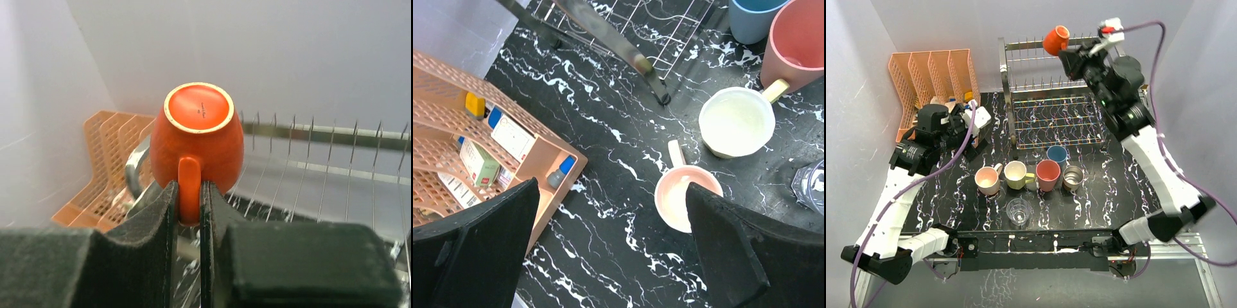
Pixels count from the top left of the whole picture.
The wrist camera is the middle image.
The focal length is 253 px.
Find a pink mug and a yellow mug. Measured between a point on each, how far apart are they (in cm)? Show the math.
Pink mug: pixel (676, 197), depth ~ 37.4 cm
Yellow mug: pixel (735, 122), depth ~ 29.7 cm
Offset in the image plane ~ 11.5 cm
Depth offset = 37.4 - 29.7 = 7.7 cm
Distance = sqrt(offset in the image plane**2 + depth offset**2) = sqrt(11.5**2 + 7.7**2) = 13.8 cm
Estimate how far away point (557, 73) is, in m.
0.52
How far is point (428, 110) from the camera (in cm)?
45.0
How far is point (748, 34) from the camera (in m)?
0.36
